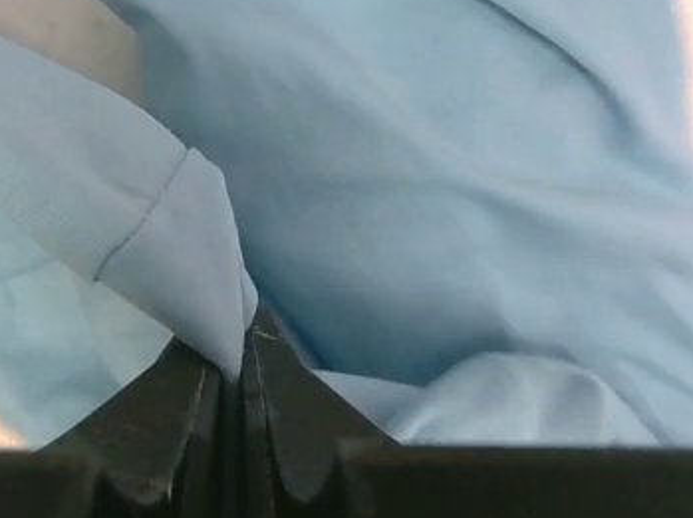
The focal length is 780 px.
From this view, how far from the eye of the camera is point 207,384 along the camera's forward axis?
0.345 ft

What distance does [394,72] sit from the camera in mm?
214

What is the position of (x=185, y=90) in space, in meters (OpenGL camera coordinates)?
(-0.044, 0.046, -0.210)

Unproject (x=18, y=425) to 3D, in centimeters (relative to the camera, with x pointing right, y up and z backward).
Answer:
(-11.5, -5.9, -26.6)

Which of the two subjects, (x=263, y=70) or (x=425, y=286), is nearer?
(x=263, y=70)

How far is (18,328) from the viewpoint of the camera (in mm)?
251

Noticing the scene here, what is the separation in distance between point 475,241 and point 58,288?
13.1 centimetres

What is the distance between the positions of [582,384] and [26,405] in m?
0.19

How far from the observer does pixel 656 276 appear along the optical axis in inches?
10.55

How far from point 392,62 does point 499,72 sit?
0.100 ft

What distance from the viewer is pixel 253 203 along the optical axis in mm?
213

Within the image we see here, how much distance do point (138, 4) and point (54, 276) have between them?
0.09m

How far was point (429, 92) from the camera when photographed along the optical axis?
8.55 inches

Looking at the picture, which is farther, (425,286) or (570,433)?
(570,433)

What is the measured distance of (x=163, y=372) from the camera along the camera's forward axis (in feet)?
0.34

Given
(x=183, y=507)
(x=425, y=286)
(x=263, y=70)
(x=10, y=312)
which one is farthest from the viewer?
(x=10, y=312)

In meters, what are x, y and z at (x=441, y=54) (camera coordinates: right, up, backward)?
(0.026, 0.056, -0.216)

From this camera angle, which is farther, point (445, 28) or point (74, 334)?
point (74, 334)

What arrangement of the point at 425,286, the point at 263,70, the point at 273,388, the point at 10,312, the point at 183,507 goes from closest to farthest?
the point at 183,507, the point at 273,388, the point at 263,70, the point at 425,286, the point at 10,312

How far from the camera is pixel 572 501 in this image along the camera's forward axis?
3.4cm

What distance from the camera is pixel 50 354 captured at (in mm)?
255

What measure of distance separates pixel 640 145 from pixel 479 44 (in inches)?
2.40

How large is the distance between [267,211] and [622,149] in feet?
0.35
